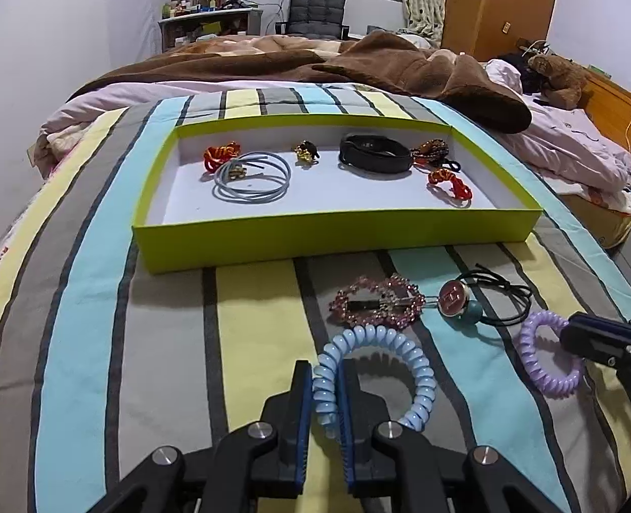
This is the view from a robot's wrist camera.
Input: Depth-wise, which is further back, the brown blanket at (429, 68) or the lime-green tray at (328, 240)? Use a full sentence.
Output: Checking the brown blanket at (429, 68) against the lime-green tray at (328, 240), the farther from the camera turns out to be the brown blanket.
Input: How far does the lime-green tray at (328, 240) sit from the pink beaded hair clip at (376, 301)? Use a full sentence.
Output: The distance from the pink beaded hair clip at (376, 301) to the lime-green tray at (328, 240) is 0.043 metres.
Input: Which is closer to where the photo was taken from, the pink beaded hair clip at (376, 301) or point (408, 274)? Use a full sentence.
Output: When the pink beaded hair clip at (376, 301) and point (408, 274) are compared by distance to the camera, the closer is the pink beaded hair clip at (376, 301).
Input: Compute the depth of point (378, 375) in camera coordinates. Tell me briefly.
Output: Point (378, 375) is at a depth of 0.130 metres.
Input: Which lies at the greater depth: point (421, 55) or point (70, 280)? Use a full sentence.
Output: Looking at point (421, 55) and point (70, 280), the one further back is point (421, 55).
Input: point (84, 161) vs point (361, 259), which is further away
Use a full sentence.
Output: Between point (84, 161) and point (361, 259), the object deeper in the scene is point (84, 161).
Input: Are the camera and point (512, 101) more than 1.1 metres apart? (Y/N)
Output: N
Input: In three-dimensional space, how far apart are point (408, 274) and the brown blanket at (429, 68)? Use a full sentence.
Output: Measured point to point, point (408, 274) and the brown blanket at (429, 68) are 0.684 metres apart.
